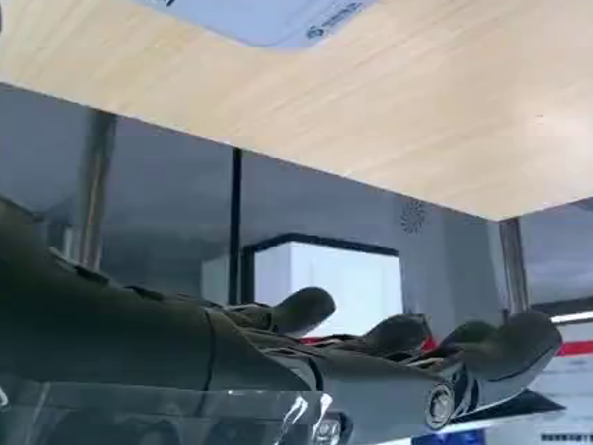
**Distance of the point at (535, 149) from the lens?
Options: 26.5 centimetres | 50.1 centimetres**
50.1 centimetres

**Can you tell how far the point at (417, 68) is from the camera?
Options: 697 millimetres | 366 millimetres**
366 millimetres

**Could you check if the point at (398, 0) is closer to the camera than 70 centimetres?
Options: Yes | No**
Yes

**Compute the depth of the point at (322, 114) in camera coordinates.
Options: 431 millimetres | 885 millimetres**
431 millimetres

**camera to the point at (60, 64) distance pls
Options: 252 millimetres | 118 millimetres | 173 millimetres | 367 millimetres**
367 millimetres

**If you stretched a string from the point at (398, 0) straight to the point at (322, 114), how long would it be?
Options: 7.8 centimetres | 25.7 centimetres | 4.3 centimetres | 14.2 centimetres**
14.2 centimetres

